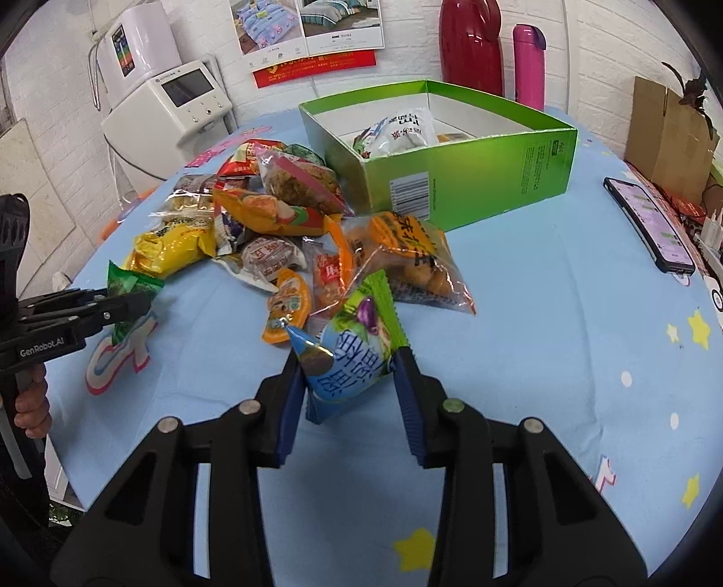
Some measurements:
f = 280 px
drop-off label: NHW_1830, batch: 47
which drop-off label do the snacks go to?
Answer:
The drop-off label is NHW_1830.
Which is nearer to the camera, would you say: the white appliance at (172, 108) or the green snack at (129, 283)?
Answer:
the green snack
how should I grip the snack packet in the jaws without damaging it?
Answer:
Close the jaws gently, just enough to hold the wrapper without crushing what's inside.
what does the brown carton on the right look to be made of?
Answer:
It looks like cardboard.
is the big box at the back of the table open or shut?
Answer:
It's open at the top.
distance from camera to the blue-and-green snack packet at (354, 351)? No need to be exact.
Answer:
The depth is 102 millimetres.
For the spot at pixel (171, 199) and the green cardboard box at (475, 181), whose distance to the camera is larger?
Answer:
It's the spot at pixel (171, 199).
